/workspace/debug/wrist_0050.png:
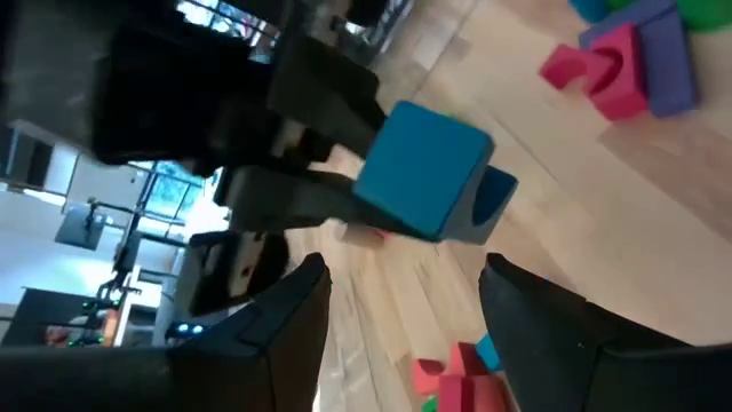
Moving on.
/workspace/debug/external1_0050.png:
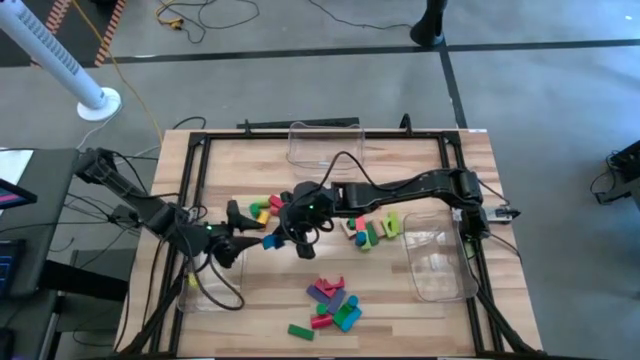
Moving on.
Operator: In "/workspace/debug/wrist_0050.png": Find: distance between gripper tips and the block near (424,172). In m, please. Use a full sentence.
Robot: The gap between the jaw tips and the block near (424,172) is about 0.031 metres.
